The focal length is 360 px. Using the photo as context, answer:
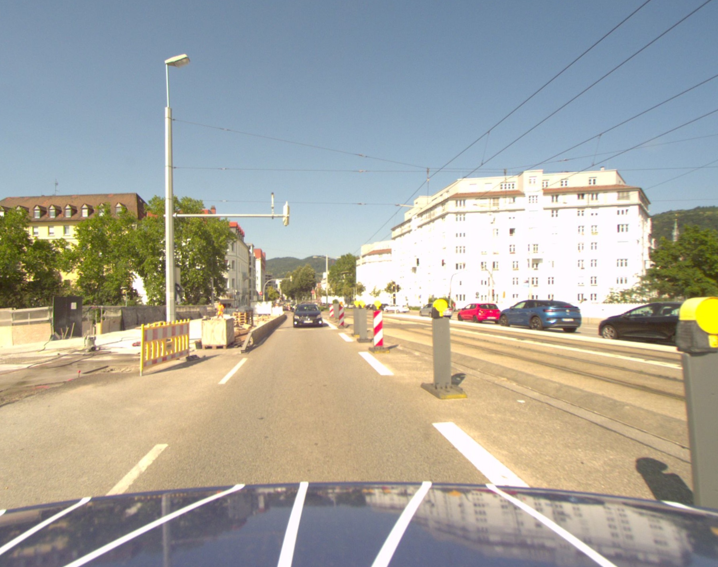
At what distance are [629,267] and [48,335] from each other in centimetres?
7745

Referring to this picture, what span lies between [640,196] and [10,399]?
81873 millimetres

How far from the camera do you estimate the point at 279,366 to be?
9.00m

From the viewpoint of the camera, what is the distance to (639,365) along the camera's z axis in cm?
886

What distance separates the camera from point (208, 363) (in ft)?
30.8

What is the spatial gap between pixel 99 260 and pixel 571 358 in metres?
51.0

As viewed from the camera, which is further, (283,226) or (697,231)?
(697,231)

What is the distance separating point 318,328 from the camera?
21125 millimetres

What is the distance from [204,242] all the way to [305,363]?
1529 inches

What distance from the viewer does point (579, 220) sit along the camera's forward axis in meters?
66.9

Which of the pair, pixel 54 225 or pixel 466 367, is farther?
pixel 54 225

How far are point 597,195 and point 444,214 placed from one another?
77.2 feet

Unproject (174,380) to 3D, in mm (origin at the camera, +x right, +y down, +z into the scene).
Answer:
(-4067, 2126, 7334)

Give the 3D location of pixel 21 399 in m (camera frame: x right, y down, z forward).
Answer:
(-6.59, 2.26, 6.04)

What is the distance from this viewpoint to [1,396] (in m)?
6.19

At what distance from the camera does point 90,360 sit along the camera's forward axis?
10310 mm

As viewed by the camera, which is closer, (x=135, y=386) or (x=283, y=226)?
(x=135, y=386)

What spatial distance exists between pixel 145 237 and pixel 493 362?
144 ft

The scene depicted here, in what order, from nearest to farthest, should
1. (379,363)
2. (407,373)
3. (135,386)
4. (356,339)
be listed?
(135,386) < (407,373) < (379,363) < (356,339)

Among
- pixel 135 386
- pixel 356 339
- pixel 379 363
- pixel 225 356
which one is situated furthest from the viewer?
pixel 356 339

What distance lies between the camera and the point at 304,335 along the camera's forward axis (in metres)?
16.6

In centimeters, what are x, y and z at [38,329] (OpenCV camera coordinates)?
(-1507, 211, 1480)

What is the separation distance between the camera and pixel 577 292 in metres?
66.5
